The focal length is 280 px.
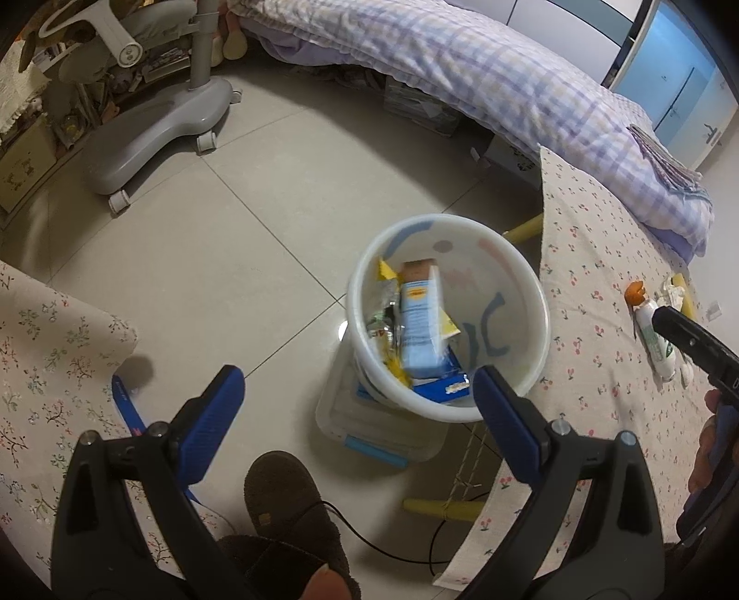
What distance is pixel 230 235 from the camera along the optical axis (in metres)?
0.57

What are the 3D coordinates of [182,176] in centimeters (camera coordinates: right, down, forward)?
(-48.4, -31.5, 62.6)

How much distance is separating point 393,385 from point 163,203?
716mm

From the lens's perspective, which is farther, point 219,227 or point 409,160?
point 409,160

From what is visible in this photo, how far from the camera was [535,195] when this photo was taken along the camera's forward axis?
794 mm

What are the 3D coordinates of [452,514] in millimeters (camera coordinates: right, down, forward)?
(123, 292, 270)

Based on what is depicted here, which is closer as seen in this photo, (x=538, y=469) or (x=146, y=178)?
(x=538, y=469)

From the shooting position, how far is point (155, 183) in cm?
60.4

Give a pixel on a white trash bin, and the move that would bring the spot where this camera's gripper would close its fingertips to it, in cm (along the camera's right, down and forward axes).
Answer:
(538, 319), offset (16.6, -0.8, 9.3)

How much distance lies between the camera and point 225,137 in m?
0.71

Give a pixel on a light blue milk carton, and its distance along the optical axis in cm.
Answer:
(418, 328), 26.2 cm

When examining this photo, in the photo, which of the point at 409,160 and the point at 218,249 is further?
the point at 409,160

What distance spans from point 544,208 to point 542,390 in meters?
0.23

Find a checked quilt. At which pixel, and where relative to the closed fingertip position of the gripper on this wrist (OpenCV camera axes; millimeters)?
[462, 69], offset (223, -509, 313)

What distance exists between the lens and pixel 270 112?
785 mm

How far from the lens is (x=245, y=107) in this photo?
2.599ft

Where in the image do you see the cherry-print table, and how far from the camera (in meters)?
(596, 369), 0.197 meters

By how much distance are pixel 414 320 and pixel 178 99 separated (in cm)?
97.5

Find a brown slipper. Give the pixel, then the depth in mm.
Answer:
(287, 503), 310 mm

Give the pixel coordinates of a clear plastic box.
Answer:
(370, 429)

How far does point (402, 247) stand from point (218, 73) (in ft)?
4.50

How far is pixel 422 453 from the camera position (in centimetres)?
32.5

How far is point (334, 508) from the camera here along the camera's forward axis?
14.79 inches
